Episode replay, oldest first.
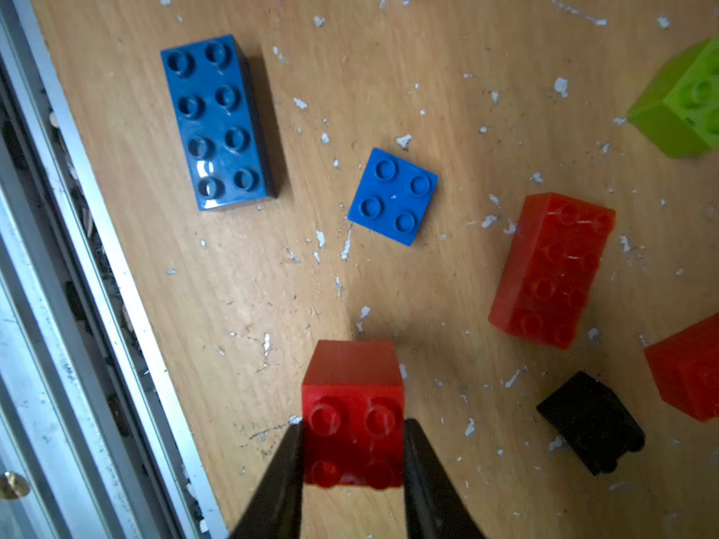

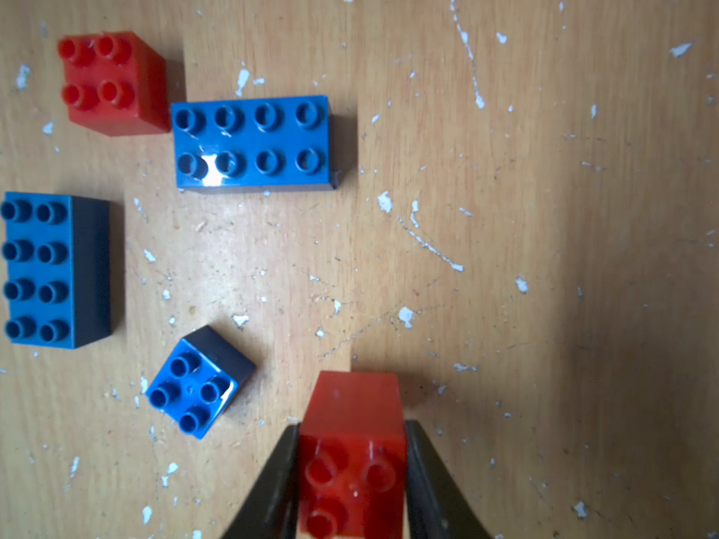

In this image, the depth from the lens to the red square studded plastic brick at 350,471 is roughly 8 cm.
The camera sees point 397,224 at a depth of 14 cm.
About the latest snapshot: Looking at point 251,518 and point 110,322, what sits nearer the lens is point 251,518.
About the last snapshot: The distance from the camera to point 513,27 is 13 cm.
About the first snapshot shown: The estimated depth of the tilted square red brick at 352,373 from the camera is 10 cm.
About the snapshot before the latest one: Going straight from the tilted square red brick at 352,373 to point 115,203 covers 14 cm.
